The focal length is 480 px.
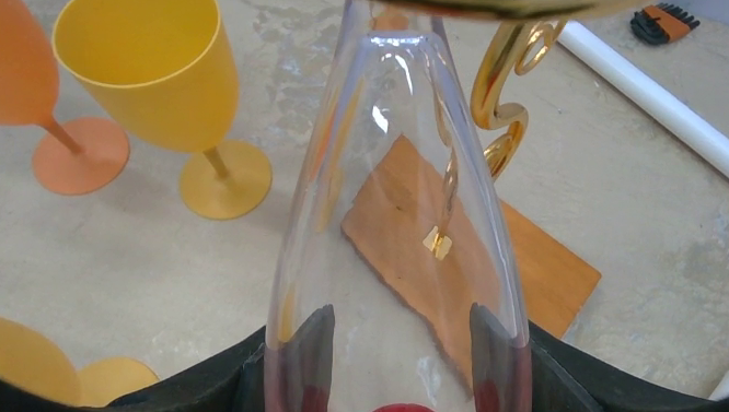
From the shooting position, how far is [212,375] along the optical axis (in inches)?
3.33

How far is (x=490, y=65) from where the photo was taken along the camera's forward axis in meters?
0.156

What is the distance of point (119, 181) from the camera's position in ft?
1.336

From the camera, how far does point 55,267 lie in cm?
37.7

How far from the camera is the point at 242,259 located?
1.241 feet

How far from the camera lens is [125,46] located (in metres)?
0.294

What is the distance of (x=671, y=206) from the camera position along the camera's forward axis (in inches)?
15.50

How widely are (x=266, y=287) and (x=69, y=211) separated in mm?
172

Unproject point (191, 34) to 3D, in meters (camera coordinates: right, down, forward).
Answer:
(-0.104, -0.103, 0.298)

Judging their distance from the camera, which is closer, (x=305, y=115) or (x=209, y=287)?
(x=209, y=287)

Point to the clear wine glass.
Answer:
(395,198)

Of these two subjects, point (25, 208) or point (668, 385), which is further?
point (25, 208)

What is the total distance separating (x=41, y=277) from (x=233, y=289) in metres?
0.143

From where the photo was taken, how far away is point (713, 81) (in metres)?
0.453

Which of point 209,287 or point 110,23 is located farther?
point 209,287

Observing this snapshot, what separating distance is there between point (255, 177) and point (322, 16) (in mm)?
190

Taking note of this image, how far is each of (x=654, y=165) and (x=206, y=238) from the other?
0.394 meters

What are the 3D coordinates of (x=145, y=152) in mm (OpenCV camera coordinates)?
(-184, -45, 419)
